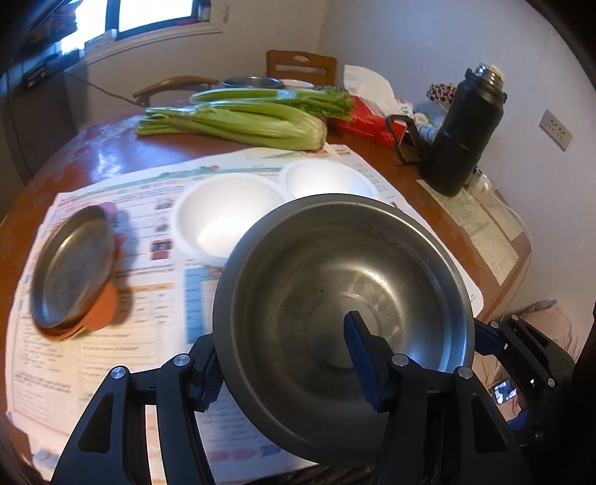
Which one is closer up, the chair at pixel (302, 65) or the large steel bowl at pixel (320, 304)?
The large steel bowl.
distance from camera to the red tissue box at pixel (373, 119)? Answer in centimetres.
Estimated at 41.6 centimetres.
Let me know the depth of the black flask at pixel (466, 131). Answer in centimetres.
I'd say 27.8 centimetres.
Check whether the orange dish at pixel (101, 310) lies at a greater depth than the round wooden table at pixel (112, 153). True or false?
false
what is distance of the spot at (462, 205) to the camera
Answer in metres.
Close to 0.384 metres.
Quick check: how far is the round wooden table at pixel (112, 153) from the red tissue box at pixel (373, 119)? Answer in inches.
Around 21.9 inches.
